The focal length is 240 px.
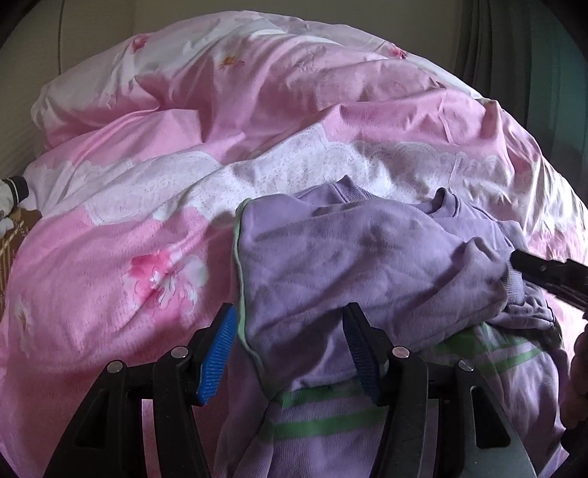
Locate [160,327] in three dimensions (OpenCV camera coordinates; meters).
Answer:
(-0.086, 0.057, 0.126)

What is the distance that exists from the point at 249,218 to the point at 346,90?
0.26 meters

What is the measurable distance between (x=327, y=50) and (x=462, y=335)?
1.356 feet

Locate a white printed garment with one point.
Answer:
(3, 210)

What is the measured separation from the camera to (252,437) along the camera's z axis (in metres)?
0.08

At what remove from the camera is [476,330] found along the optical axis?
0.12 metres

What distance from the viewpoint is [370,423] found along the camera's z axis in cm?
9.1

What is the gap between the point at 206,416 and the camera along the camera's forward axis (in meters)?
0.10

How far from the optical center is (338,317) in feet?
0.41

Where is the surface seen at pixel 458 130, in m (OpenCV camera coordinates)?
(0.258, -0.172, 0.273)

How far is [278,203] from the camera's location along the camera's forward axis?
192 mm

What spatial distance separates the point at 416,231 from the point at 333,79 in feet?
0.87

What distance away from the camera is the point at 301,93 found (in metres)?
0.30

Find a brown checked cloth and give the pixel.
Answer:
[3,263]

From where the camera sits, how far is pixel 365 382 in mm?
72

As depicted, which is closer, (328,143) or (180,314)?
(180,314)

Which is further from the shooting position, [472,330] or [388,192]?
[388,192]

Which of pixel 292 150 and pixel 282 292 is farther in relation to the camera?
pixel 292 150

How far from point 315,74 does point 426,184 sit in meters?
0.23
